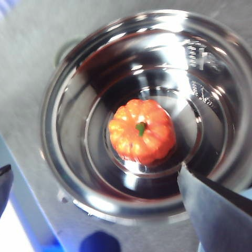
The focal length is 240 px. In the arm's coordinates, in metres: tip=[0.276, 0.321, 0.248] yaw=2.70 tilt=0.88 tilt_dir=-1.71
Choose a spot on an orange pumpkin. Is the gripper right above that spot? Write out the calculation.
Orange pumpkin: pixel (142, 131)
Where the gripper would land: (150, 214)
Error right in the picture: about 0.014 m, ignoring height (the point only appears left of the landing spot because of the viewpoint)
Error up in the picture: about 0.074 m
Picture right, in the arm's axes = (cos(yaw), sin(yaw)) = (cos(2.70), sin(2.70)) = (-0.904, 0.427)
Picture up, in the arm's axes = (-sin(yaw), cos(yaw)) = (-0.427, -0.904)
Move = error right * picture right + error up * picture up = 0.014 * (-0.904, 0.427) + 0.074 * (-0.427, -0.904) = (-0.044, -0.061) m
New position = tip + move = (0.276, 0.321) + (-0.044, -0.061) = (0.232, 0.260) m
Length of the move = sqrt((-0.044)^2 + (-0.061)^2) = 0.075 m
Lined up (within 0.02 m)? 0.075 >= 0.02, so no
